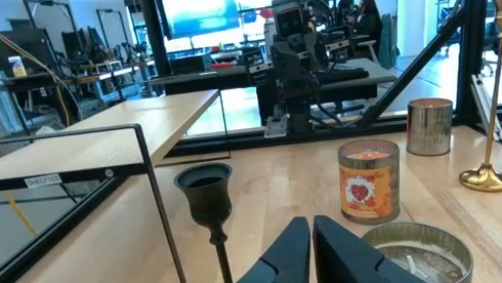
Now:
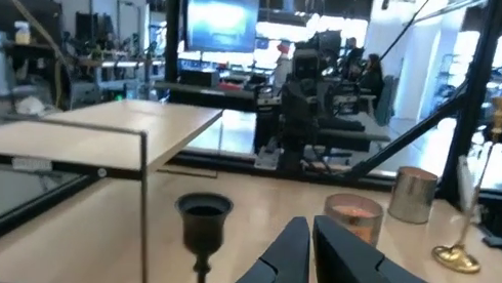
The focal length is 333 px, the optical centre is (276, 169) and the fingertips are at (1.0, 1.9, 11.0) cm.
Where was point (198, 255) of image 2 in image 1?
[210, 225]
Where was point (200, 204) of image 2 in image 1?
[201, 177]
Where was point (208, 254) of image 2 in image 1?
[220, 222]
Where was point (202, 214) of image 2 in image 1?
[202, 185]
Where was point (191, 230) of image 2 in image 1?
[195, 203]
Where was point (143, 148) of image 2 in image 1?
[140, 139]
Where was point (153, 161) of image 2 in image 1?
[155, 151]
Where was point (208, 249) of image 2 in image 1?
[218, 218]
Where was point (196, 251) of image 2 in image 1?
[206, 222]
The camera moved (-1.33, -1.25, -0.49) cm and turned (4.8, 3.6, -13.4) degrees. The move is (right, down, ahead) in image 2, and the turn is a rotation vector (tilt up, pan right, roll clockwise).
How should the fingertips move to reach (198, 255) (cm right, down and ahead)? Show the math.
Same point in image 1: (210, 225)
Lens distortion: small
With the camera's turn undone = (210, 225) rotated by (-4.8, -3.6, 13.4) degrees = (172, 235)
Shift in x = 172 − 198 = -26 px
Pixels from centre = 172 − 276 = -104 px
Depth = (focal length × move right − pixels from centre × move ahead) / shift = (333 × (-1.33) − (-104) × (-0.49)) / (-26) = (-442.89 − 50.96) / (-26) = -493.85 / (-26) = 19.0 cm
Right of the camera = (x − centre x) × depth / focal length = (198 − 276) × 19.0 / 333 = -4.5 cm
Down from the camera = (y − centre y) × depth / focal length = (255 − 169) × 19.0 / 333 = 4.9 cm
Offset = (right, down, depth) − fingertips = (-4.5, 4.9, 19.0) − (1.0, 1.9, 11.0) = (-5.5, 3.0, 8.0) cm
Would the fingertips close on that exact spot? no
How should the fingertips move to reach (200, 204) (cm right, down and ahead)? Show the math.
Same point in image 1: (201, 177)
Lens distortion: small
With the camera's turn undone = (201, 177) rotated by (-4.8, -3.6, 13.4) degrees = (175, 185)
Shift in x = 175 − 200 = -25 px
Pixels from centre = 175 − 276 = -101 px
Depth = (focal length × move right − pixels from centre × move ahead) / shift = (333 × (-1.33) − (-101) × (-0.49)) / (-25) = (-442.89 − 49.49) / (-25) = -492.38 / (-25) = 19.7 cm
Right of the camera = (x − centre x) × depth / focal length = (200 − 276) × 19.7 / 333 = -4.5 cm
Down from the camera = (y − centre y) × depth / focal length = (204 − 169) × 19.7 / 333 = 2.1 cm
Offset = (right, down, depth) − fingertips = (-4.5, 2.1, 19.7) − (1.0, 1.9, 11.0) = (-5.5, 0.2, 8.7) cm
Would the fingertips close on that exact spot? no
